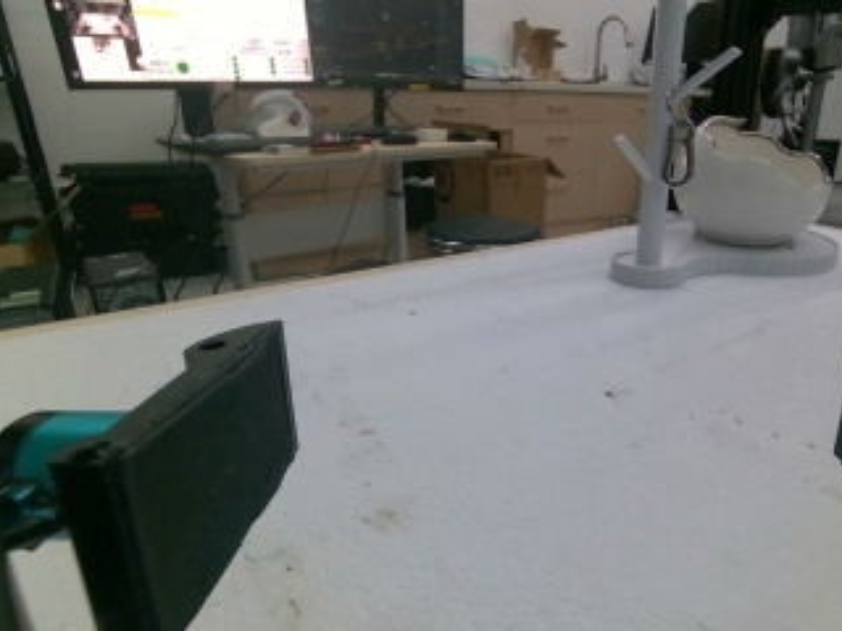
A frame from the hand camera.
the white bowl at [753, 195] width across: 11.1 centimeters
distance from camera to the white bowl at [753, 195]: 47.1 centimeters
